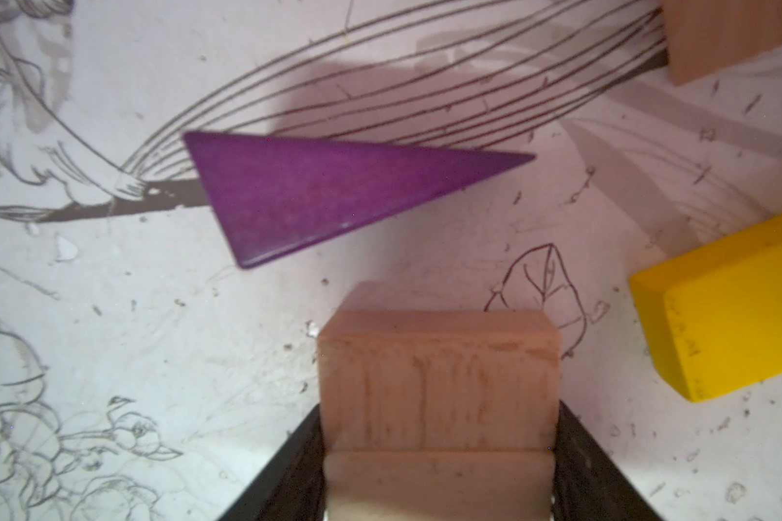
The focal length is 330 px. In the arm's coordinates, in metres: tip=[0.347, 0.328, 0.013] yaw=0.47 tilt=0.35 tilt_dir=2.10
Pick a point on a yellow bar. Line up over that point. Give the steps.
Yellow bar: pixel (777, 282)
Where the gripper would land: (441, 422)
Gap right in the picture ≈ 0.079 m
Gap up in the picture ≈ 0.042 m
Picture right, in the arm's axes = (cos(yaw), sin(yaw)) = (cos(0.47), sin(0.47)) = (0.892, 0.453)
Picture up, in the arm's axes = (-sin(yaw), cos(yaw)) = (-0.453, 0.892)
Move = gap right · picture right + gap up · picture up = 0.079 · (0.892, 0.453) + 0.042 · (-0.453, 0.892) = (0.051, 0.073) m
New position = tip + move = (0.347, 0.328) + (0.051, 0.073) = (0.398, 0.401) m
Length of the move = √(0.051² + 0.073²) = 0.089 m
Lined up before the move (within 0.02 m)? 0.089 ≥ 0.02, so no
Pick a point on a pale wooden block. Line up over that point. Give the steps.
Pale wooden block: pixel (437, 378)
Where the gripper would land: (441, 422)
Gap right in the picture ≈ 0.000 m
Gap up in the picture ≈ 0.019 m
Picture right, in the arm's axes = (cos(yaw), sin(yaw)) = (cos(0.47), sin(0.47)) = (0.892, 0.453)
Picture up, in the arm's axes = (-sin(yaw), cos(yaw)) = (-0.453, 0.892)
Move = gap right · picture right + gap up · picture up = 0.000 · (0.892, 0.453) + 0.019 · (-0.453, 0.892) = (-0.009, 0.017) m
New position = tip + move = (0.347, 0.328) + (-0.009, 0.017) = (0.338, 0.345) m
Length of the move = √((-0.009)² + 0.017²) = 0.019 m
Lined up before the move (within 0.02 m)? 0.019 < 0.02, so yes
